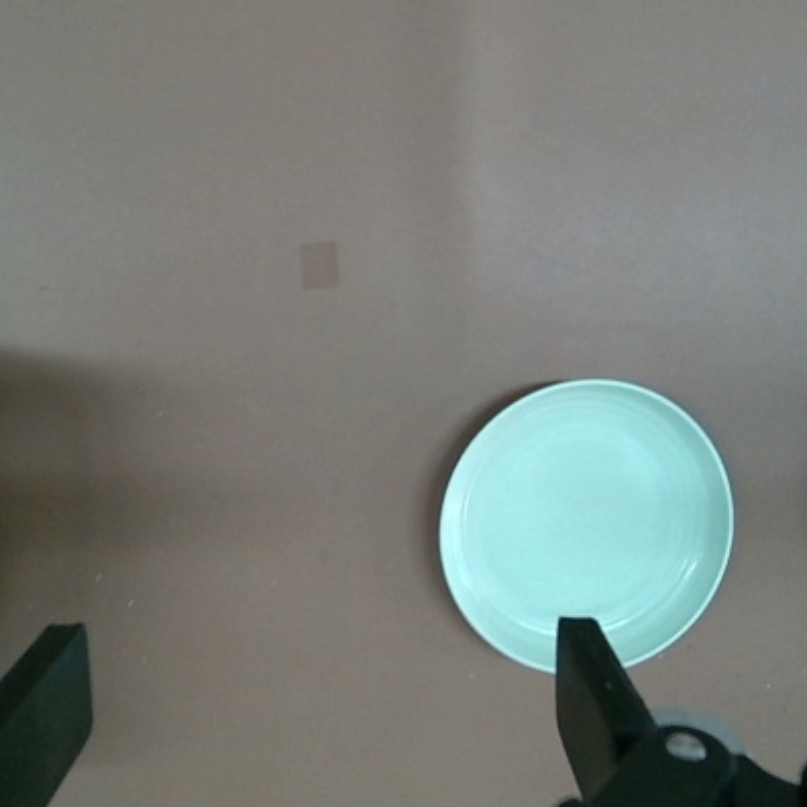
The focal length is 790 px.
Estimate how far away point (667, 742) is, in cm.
10.5
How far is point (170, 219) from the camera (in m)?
0.509
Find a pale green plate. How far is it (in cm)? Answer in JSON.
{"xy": [589, 500], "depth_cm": 53.4}
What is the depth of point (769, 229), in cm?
54.2
